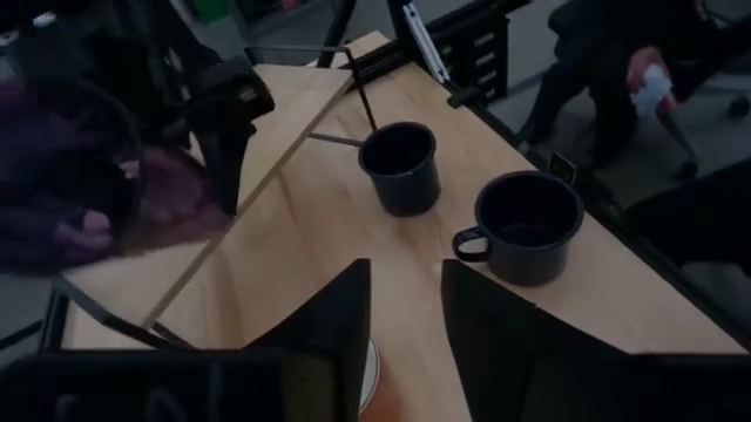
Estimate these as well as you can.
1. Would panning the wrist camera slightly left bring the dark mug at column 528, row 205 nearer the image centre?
No.
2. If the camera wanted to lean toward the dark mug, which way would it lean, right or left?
Right.
